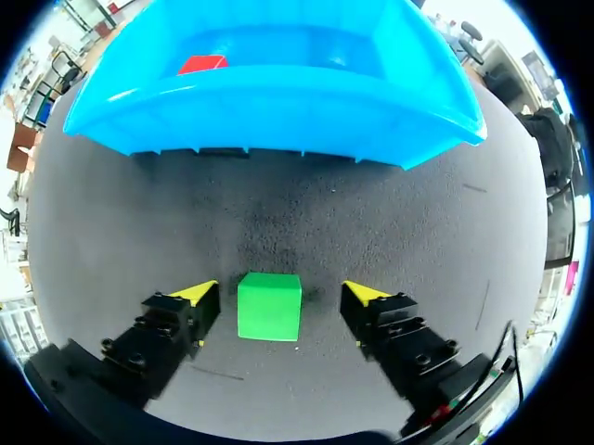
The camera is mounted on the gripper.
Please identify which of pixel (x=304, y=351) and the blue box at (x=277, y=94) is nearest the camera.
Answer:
the blue box at (x=277, y=94)
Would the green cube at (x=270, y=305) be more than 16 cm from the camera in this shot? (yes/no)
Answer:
no
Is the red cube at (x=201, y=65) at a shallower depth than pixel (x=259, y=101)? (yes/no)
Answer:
no
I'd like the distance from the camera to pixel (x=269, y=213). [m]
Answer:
0.116 m
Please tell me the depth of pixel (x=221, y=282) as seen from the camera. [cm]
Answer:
11.4 cm
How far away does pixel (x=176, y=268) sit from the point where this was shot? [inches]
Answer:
4.5 in
